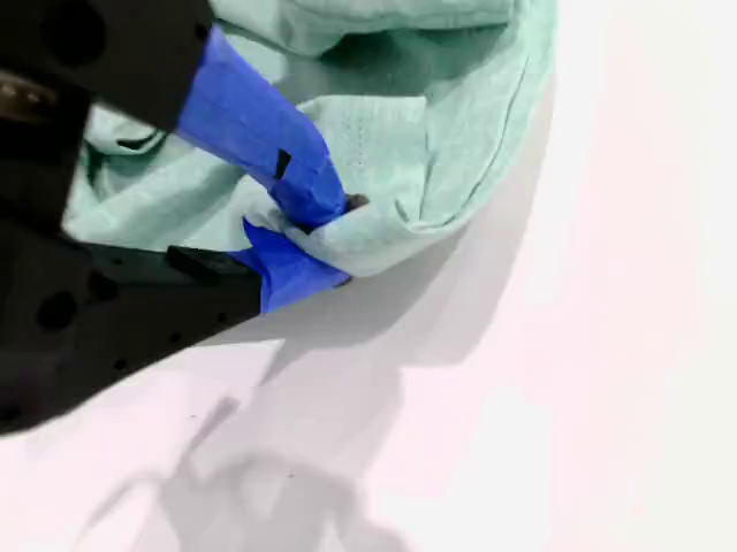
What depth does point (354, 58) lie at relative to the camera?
171mm

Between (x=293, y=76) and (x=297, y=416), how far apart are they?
13.0cm

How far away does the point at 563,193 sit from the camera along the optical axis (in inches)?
6.18

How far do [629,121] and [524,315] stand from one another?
75 mm

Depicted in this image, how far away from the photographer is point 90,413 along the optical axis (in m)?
0.19

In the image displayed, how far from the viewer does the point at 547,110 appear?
0.556 feet

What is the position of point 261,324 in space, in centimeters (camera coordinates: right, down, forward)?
(-4.8, 2.4, 18.0)

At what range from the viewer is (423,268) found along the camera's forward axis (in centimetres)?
16.5

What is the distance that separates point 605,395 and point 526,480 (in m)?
0.03

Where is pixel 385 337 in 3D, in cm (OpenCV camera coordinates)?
(-0.3, 2.6, 16.1)

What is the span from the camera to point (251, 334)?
0.592 ft

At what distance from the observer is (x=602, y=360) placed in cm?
13.6

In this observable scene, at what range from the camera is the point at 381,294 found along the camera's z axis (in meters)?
0.17

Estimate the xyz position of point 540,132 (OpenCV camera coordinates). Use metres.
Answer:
(0.049, -0.049, 0.167)

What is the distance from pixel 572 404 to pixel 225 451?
11.2cm

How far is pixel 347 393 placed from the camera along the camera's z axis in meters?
0.16

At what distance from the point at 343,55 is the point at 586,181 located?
9.4 cm
